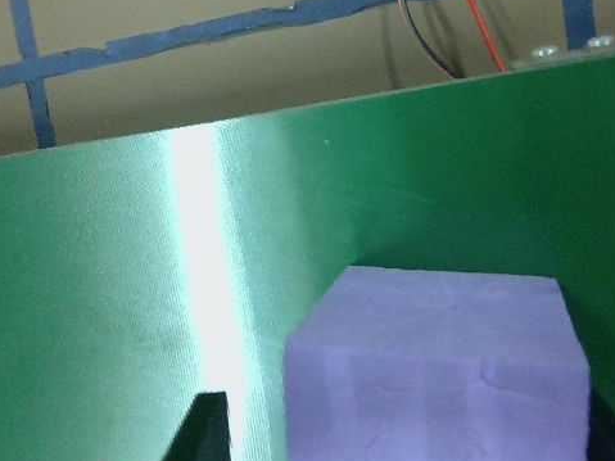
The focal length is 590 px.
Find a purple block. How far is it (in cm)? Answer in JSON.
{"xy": [434, 384], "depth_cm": 12.2}
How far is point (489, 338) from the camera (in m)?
0.13
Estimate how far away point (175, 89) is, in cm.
25.9
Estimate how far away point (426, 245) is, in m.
0.17
